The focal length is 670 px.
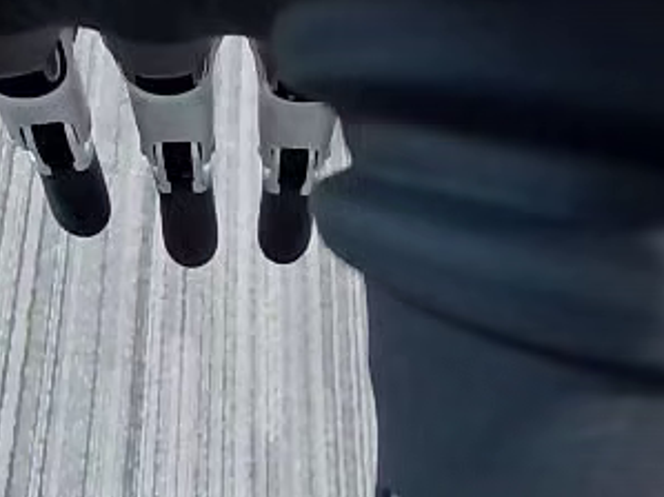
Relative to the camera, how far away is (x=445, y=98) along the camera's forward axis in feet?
0.186

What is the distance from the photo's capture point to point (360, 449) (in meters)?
0.481

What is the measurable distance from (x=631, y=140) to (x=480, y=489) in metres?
0.035

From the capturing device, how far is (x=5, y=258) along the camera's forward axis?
446 millimetres

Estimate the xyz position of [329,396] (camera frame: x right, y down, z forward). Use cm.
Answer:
(-0.2, 11.1, 49.3)

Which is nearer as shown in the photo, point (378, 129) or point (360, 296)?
point (378, 129)

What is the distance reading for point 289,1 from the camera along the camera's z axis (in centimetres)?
6.5

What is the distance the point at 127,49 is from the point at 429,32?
5.2cm

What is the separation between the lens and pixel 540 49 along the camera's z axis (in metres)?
0.052

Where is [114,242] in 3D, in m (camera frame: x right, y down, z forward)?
(-0.157, -0.003, 0.483)

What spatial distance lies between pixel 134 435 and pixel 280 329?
0.136 m

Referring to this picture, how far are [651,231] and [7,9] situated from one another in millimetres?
70

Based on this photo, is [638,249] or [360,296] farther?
[360,296]

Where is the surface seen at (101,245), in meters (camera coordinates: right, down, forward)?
(-0.165, -0.001, 0.478)

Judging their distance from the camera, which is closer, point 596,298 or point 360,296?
point 596,298

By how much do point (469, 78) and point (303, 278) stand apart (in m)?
0.482

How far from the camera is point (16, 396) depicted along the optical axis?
40.5cm

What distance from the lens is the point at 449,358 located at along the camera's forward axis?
0.062 meters

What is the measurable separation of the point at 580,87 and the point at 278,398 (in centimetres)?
44.4

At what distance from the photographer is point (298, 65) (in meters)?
0.067

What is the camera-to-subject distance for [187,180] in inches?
6.02
